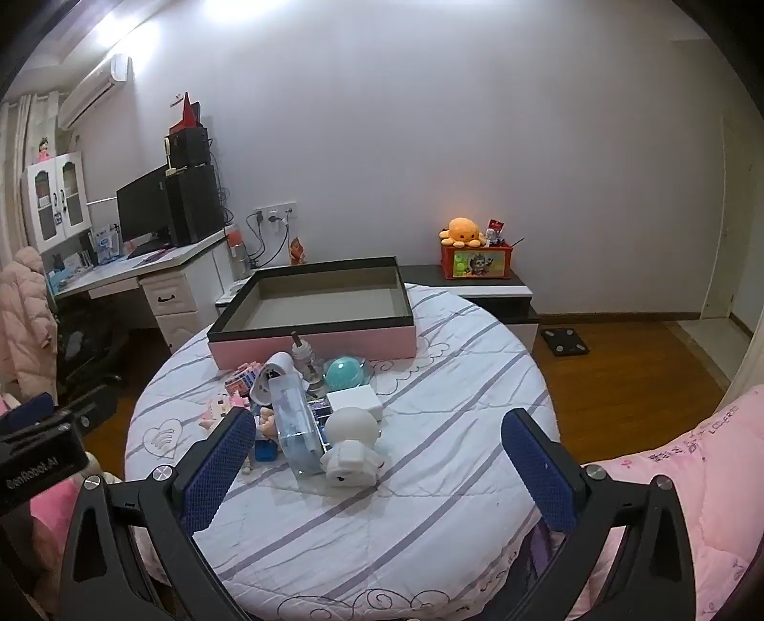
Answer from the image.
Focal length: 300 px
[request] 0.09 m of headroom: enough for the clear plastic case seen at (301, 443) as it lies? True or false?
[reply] True
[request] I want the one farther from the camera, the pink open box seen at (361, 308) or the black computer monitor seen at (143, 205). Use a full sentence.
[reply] Of the pink open box seen at (361, 308) and the black computer monitor seen at (143, 205), the one farther from the camera is the black computer monitor.
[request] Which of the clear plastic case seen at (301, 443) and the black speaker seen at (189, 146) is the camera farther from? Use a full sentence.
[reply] Of the clear plastic case seen at (301, 443) and the black speaker seen at (189, 146), the camera is farther from the black speaker.
